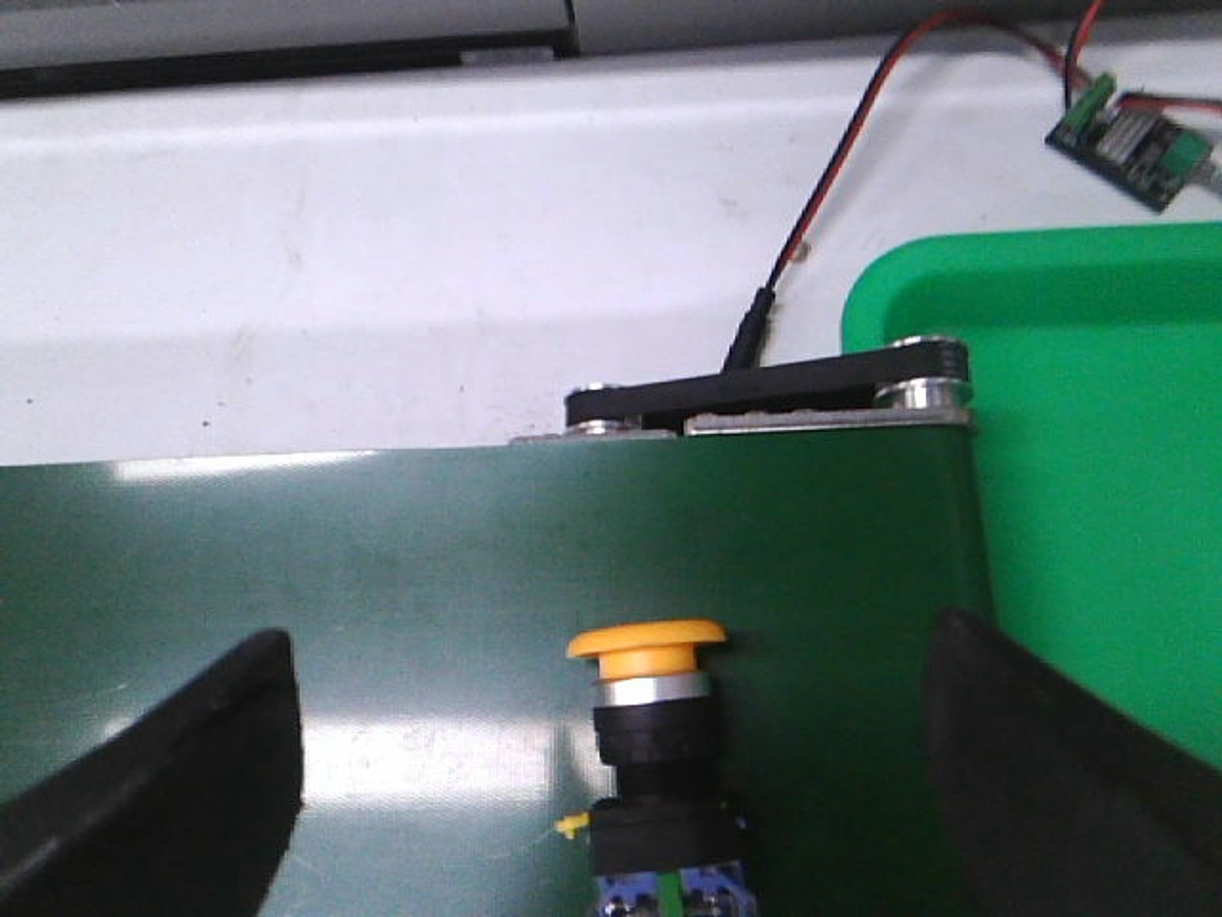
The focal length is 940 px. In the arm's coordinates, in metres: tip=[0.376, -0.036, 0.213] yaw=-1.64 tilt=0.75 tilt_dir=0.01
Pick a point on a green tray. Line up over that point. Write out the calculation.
Green tray: pixel (1089, 325)
Where the gripper would land: (665, 754)
Gap right in the picture ~ 0.148 m
Gap up in the picture ~ 0.143 m
Picture right, in the arm's axes = (cos(yaw), sin(yaw)) = (cos(-1.64), sin(-1.64)) = (-0.069, -0.998)
Picture up, in the arm's axes = (-sin(yaw), cos(yaw)) = (0.998, -0.069)
Move = gap right * picture right + gap up * picture up = 0.148 * (-0.069, -0.998) + 0.143 * (0.998, -0.069) = (0.133, -0.158) m
Goal = tip + move = (0.376, -0.036) + (0.133, -0.158) = (0.509, -0.194) m
Distance to move = sqrt(0.133**2 + (-0.158)**2) = 0.207 m
Lined up already (within 0.02 m)? 0.207 >= 0.02, so no
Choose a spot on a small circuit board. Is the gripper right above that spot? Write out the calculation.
Small circuit board: pixel (1148, 153)
Where the gripper would land: (665, 754)
Gap right in the picture ~ 0.179 m
Gap up in the picture ~ 0.206 m
Picture right, in the arm's axes = (cos(yaw), sin(yaw)) = (cos(-1.64), sin(-1.64)) = (-0.069, -0.998)
Picture up, in the arm's axes = (-sin(yaw), cos(yaw)) = (0.998, -0.069)
Move = gap right * picture right + gap up * picture up = 0.179 * (-0.069, -0.998) + 0.206 * (0.998, -0.069) = (0.193, -0.193) m
Goal = tip + move = (0.376, -0.036) + (0.193, -0.193) = (0.569, -0.229) m
Distance to move = sqrt(0.193**2 + (-0.193)**2) = 0.273 m
Lined up (within 0.02 m)? 0.273 >= 0.02, so no
